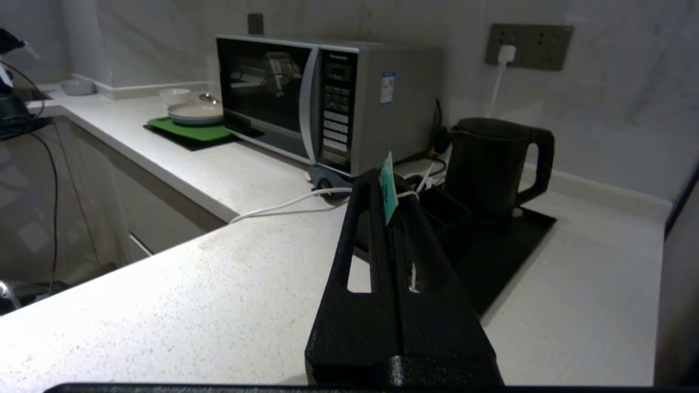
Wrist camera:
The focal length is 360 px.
Could you estimate how far the spot at pixel 76,94 is from the camera? [meters] Just the number.
=> 1.425
Give the depth of the spot at pixel 36,140 relative to the camera. [meters] Just the number.
=> 1.267
Say whether the spot at pixel 319,75 is located less than 1 m from the camera that shot this.
=> Yes
How far away does the spot at pixel 483,97 sit from the point where this was shot? [meters] Just the number.
=> 0.862
Compute the depth of the spot at pixel 266,257 in camera coordinates. [meters] Just the number.
=> 0.536
Find the distance between the spot at pixel 237,109 and the camera. [meters] Just the number.
=> 0.923
